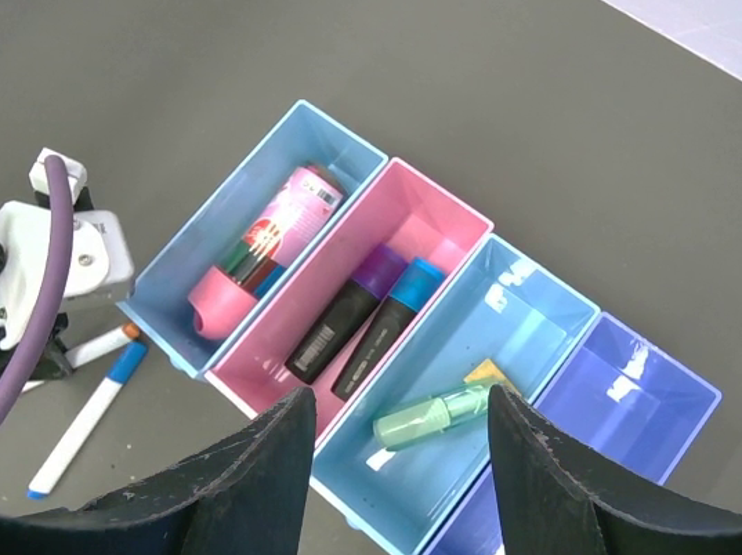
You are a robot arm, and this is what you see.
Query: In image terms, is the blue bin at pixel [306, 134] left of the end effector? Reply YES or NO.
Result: YES
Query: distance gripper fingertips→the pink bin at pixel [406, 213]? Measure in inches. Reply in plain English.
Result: Straight-line range from the fingertips to the pink bin at pixel [406, 213]: 9.8 inches.
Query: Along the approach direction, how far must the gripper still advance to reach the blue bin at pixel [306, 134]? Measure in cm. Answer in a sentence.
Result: The blue bin at pixel [306, 134] lies ahead of the gripper tips, along the gripper axis, by 24.0 centimeters.
